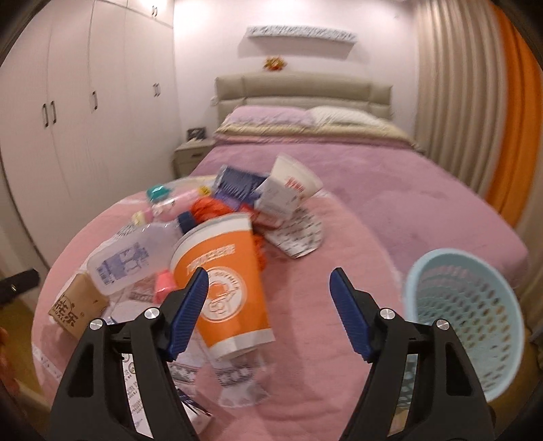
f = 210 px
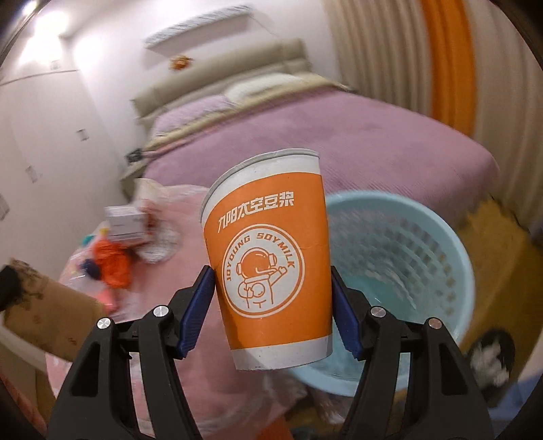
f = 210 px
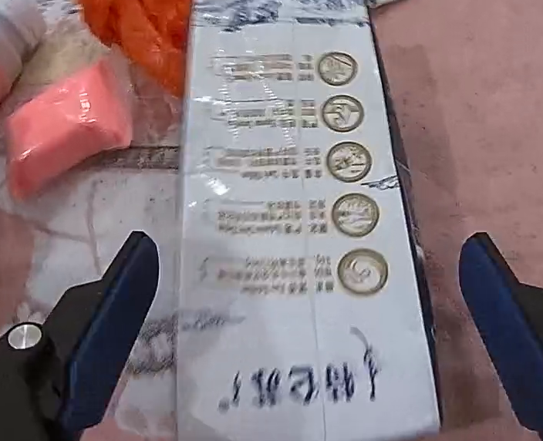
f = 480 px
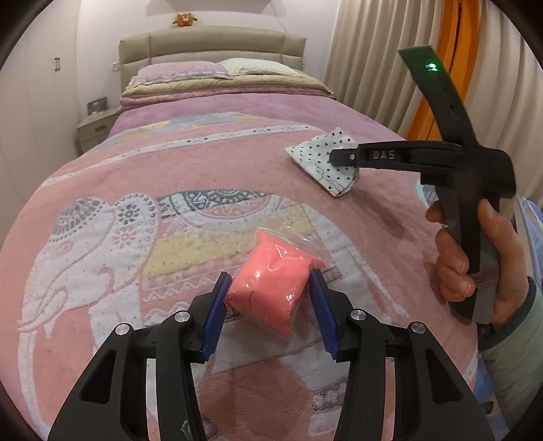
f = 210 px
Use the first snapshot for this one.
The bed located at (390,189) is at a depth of 81.3 cm.
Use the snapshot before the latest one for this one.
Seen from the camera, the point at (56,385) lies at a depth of 7.3 cm.
